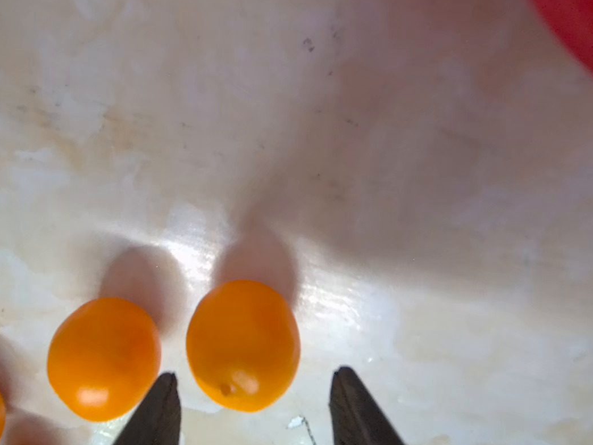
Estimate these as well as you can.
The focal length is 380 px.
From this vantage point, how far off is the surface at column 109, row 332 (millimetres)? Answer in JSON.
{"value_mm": 110}
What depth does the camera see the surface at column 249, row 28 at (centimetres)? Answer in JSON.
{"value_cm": 9.8}
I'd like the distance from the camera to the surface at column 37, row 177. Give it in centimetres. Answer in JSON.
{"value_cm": 11.5}
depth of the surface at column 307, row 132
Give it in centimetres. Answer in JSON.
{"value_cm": 10.8}
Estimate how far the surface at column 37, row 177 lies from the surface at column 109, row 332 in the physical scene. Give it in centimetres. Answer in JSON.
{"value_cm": 5.2}
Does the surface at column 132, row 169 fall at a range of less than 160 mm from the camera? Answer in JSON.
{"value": true}
